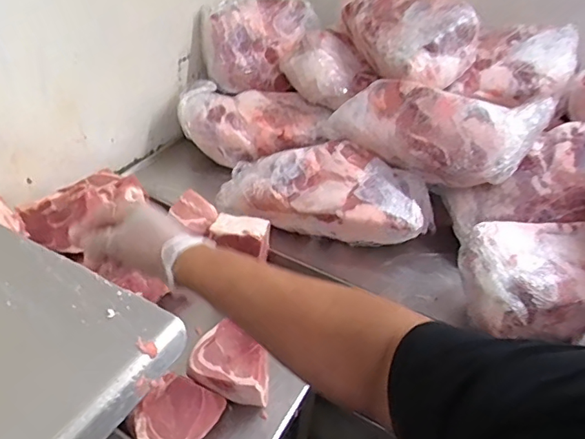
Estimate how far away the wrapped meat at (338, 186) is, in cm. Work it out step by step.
Edge pixels: (222, 184), (433, 228)
True size ≈ 42.1 cm
Size in the image = sqrt((433 - 222)^2 + (228 - 184)^2) = 216 px
Focal length ≈ 500 px
Depth = focal length * true size / size in the image = 500 * 42.1 / 216 = 97.5 cm
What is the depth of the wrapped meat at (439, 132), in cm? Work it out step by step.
Edge pixels: (322, 124), (532, 146)
True size ≈ 41.1 cm
Size in the image = sqrt((532 - 322)^2 + (146 - 124)^2) = 211 px
Depth = focal length * true size / size in the image = 500 * 41.1 / 211 = 97.4 cm
